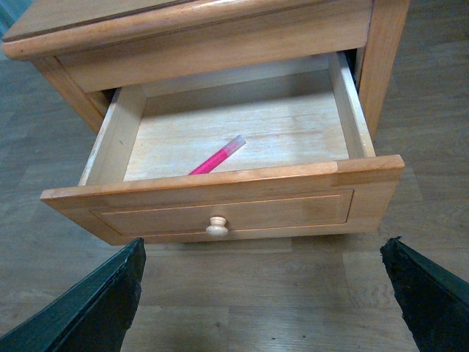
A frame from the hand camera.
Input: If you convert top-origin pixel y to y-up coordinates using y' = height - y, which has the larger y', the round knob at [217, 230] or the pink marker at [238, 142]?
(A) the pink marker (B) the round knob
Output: A
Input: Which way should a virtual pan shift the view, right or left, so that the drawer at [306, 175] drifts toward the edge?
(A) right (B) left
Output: B
